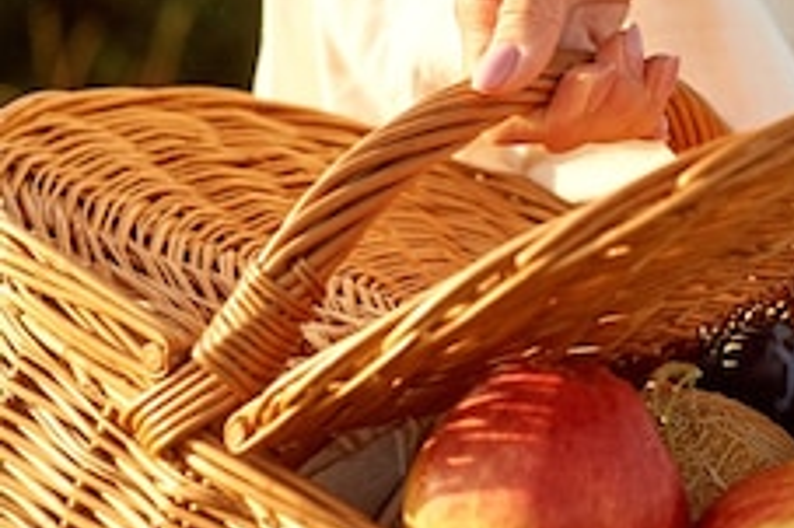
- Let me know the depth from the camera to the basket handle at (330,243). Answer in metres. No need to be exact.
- Roughly 1.16 metres
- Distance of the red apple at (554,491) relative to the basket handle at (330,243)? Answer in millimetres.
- Roughly 93 millimetres
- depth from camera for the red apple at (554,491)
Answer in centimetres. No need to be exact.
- Roughly 116 centimetres
